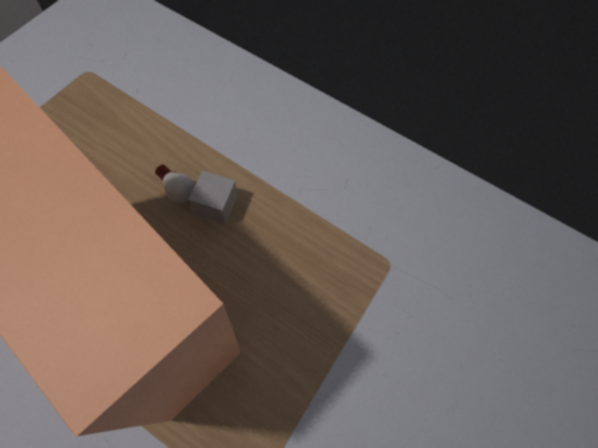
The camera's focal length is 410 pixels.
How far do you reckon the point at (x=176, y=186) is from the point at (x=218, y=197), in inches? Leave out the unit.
1.5
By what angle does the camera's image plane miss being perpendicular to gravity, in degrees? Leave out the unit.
24
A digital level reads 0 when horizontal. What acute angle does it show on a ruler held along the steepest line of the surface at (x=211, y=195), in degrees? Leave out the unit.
0
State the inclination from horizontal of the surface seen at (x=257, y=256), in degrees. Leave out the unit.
0
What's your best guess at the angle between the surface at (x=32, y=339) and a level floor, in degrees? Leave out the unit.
0
